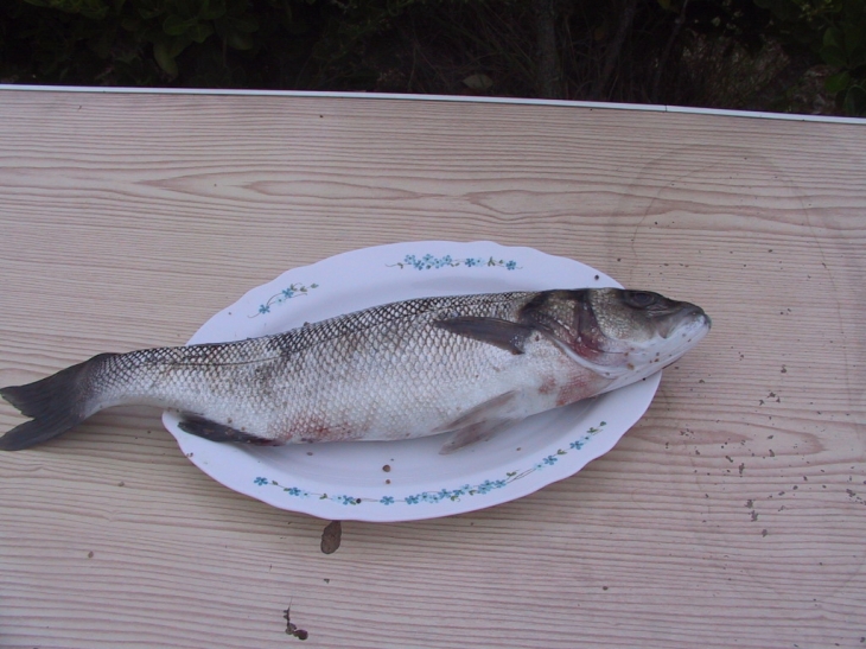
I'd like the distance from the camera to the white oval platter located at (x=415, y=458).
It's about 66.4 cm away.
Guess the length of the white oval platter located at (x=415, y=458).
It's 34.5 cm long.
